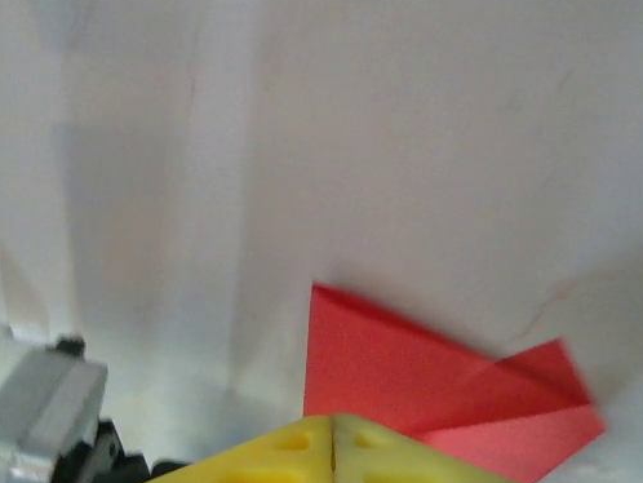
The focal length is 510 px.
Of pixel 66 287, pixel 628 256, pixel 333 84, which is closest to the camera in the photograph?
pixel 628 256

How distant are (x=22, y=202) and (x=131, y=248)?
22.0cm

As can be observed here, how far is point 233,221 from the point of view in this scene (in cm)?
20.4

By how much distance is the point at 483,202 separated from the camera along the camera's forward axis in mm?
124

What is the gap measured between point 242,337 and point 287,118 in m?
0.092

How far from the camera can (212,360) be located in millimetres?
230

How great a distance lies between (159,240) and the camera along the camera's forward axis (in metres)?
0.254

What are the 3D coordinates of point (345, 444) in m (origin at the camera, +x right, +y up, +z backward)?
(0.004, -0.031, -0.077)

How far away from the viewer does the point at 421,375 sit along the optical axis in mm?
142

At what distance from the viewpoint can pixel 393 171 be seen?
0.469ft

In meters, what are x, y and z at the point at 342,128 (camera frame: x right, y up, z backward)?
(0.007, 0.034, -0.155)

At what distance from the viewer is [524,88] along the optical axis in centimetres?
11.4

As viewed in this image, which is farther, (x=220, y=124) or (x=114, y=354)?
(x=114, y=354)

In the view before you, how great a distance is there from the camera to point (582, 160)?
0.106 m

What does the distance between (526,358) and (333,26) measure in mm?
108

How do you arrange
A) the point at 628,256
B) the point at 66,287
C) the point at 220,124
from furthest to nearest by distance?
the point at 66,287, the point at 220,124, the point at 628,256

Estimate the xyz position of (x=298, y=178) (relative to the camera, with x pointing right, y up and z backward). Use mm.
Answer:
(-8, 21, -172)

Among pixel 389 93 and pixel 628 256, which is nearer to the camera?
pixel 628 256

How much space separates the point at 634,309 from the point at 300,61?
119 millimetres

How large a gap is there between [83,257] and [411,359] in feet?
0.890

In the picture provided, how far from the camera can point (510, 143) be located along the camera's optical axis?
0.117 metres

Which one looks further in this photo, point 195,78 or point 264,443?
point 195,78

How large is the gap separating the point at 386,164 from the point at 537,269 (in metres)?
0.051
